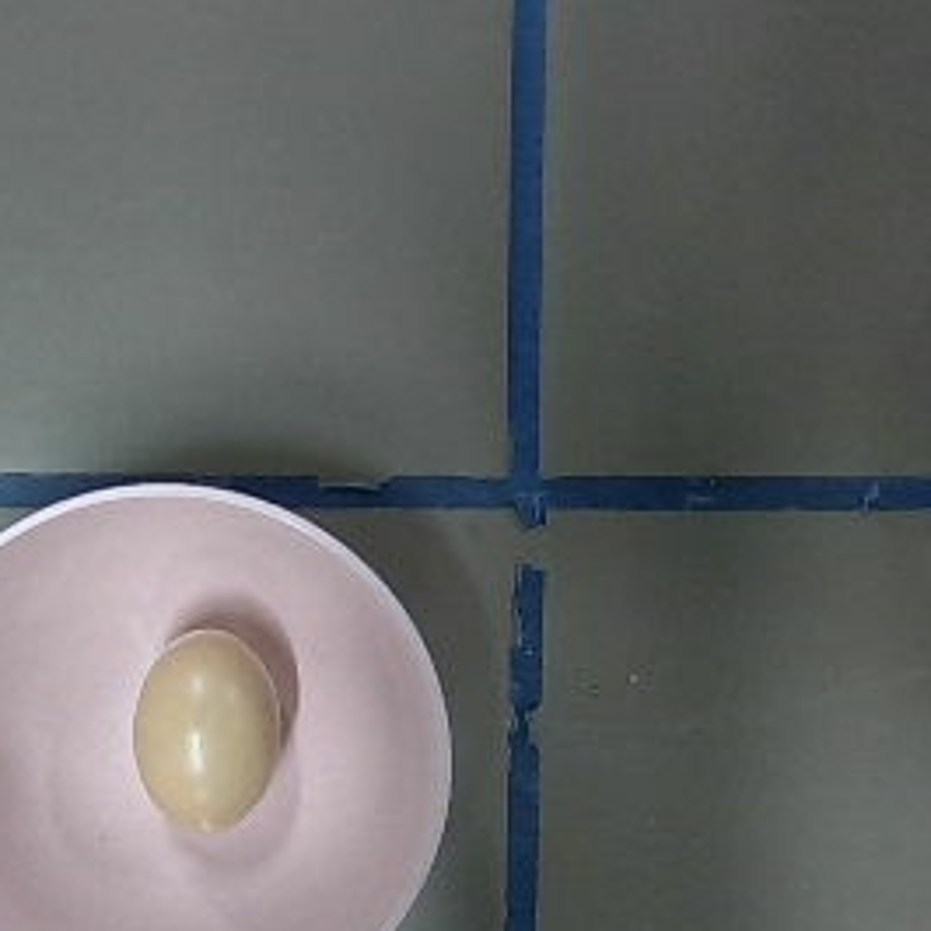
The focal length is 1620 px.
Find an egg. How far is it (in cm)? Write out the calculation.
Location: (204, 733)
Edges: (210, 628), (210, 834)
Span in pixels = 834 - 628 = 206 px
Actual span ~ 5.9 cm
Distance from the camera = focal length * actual span / span in pixels = 1620 * 5.9 / 206 = 46.4 cm
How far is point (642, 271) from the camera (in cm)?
48.4
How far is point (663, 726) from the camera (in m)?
0.50
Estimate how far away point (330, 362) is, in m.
0.48
